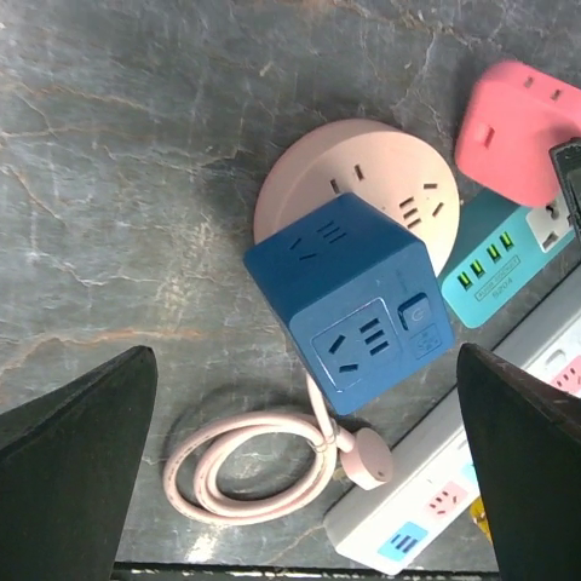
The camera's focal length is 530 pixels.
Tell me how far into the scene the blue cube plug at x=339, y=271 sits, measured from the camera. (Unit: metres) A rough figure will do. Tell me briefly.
The estimated depth of the blue cube plug at x=339, y=271 from the camera is 0.19 metres.
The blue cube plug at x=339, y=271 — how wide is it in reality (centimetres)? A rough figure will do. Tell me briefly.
To fit around the blue cube plug at x=339, y=271, the fingers should spread 6 centimetres.
